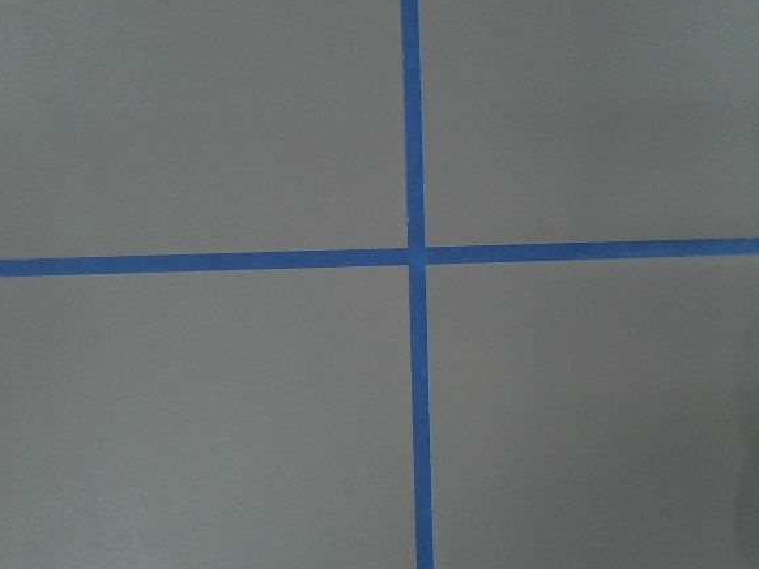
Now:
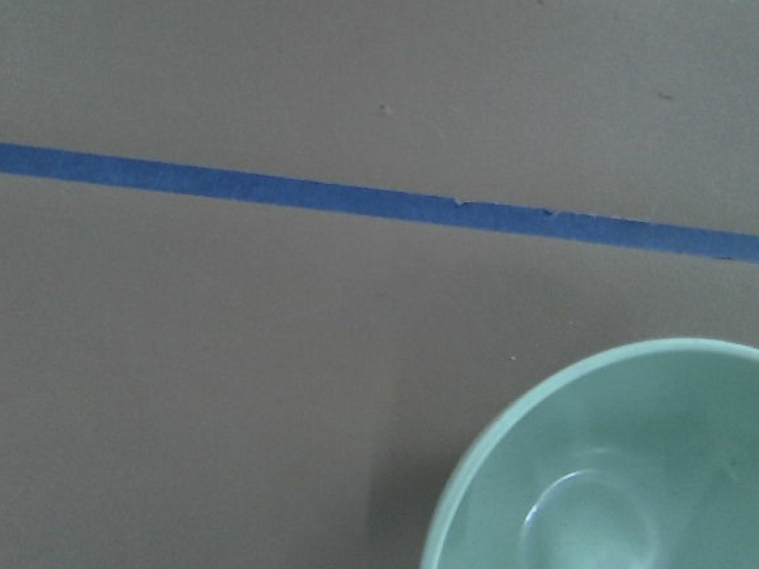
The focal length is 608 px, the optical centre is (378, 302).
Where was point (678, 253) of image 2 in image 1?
out of view
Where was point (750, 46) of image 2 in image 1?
out of view
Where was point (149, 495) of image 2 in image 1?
[668, 422]
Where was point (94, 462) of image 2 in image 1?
[637, 409]
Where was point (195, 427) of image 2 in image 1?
[687, 385]
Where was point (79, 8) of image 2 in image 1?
[587, 151]
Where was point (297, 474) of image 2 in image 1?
[745, 403]
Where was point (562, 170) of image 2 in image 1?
out of view
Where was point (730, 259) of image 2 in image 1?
out of view
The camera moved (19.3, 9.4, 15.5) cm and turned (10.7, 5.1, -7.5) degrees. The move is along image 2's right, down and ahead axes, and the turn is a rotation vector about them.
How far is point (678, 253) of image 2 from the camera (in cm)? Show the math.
Match in image 1: out of view, so can't triangulate
Estimated depth ≈ 21.3 cm
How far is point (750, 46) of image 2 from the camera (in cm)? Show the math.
Match in image 1: out of view, so can't triangulate
Estimated depth ≈ 22.5 cm
